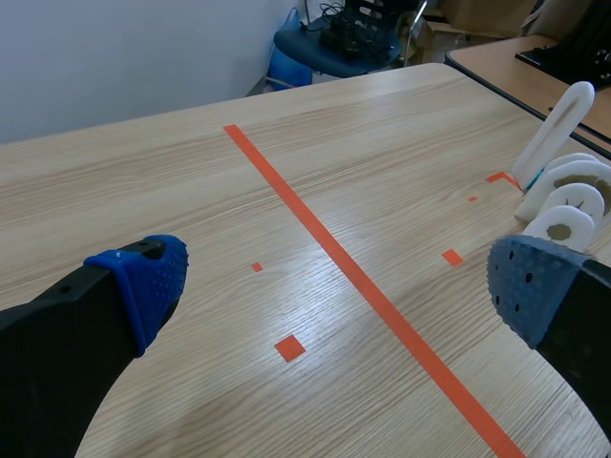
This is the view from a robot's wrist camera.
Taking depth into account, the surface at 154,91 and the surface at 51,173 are 98.6 cm apart.
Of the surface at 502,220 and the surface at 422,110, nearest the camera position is the surface at 502,220.
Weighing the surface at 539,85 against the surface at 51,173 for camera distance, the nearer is the surface at 51,173.
